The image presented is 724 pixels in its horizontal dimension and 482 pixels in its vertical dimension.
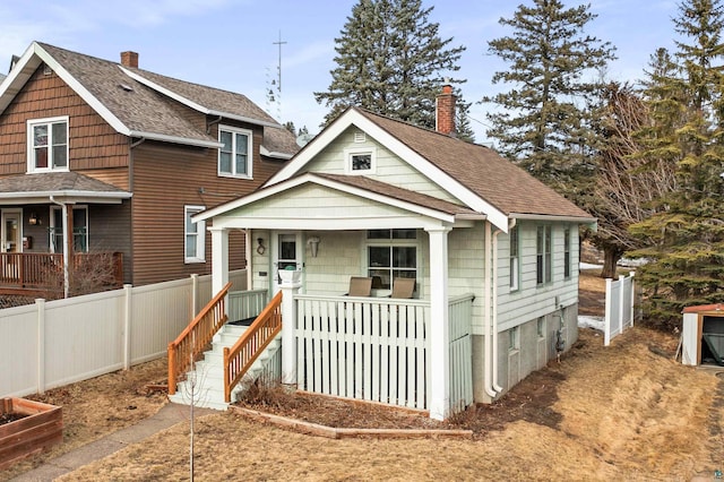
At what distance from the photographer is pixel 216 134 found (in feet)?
62.0

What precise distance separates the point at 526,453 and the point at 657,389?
226 inches

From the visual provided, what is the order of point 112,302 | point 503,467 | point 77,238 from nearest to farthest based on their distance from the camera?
point 503,467, point 112,302, point 77,238

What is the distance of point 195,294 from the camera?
14469mm

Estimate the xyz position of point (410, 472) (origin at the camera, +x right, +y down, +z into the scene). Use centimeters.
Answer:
(58, 278, 745)

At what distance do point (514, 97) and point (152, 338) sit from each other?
79.3ft

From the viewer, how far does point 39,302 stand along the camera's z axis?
10.4 metres

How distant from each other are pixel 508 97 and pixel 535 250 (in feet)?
65.6

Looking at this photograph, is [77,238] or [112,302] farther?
[77,238]

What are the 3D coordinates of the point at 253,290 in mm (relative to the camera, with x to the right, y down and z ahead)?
(-2335, 1064, 13398)

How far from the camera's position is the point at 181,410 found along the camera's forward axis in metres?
10.0

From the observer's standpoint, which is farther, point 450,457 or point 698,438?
point 698,438

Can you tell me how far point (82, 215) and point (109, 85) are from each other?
146 inches

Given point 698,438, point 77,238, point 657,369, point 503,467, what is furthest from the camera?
point 77,238

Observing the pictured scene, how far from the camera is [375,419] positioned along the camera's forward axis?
382 inches

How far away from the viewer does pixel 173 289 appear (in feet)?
45.9

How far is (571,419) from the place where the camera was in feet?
34.3

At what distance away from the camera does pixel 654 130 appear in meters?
18.2

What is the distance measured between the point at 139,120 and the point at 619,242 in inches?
847

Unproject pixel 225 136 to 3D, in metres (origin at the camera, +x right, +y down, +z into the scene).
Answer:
(-4.29, -3.29, 19.52)

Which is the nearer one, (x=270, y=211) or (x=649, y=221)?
(x=270, y=211)

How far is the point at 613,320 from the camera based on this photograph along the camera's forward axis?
57.4 feet

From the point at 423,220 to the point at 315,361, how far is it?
10.4ft
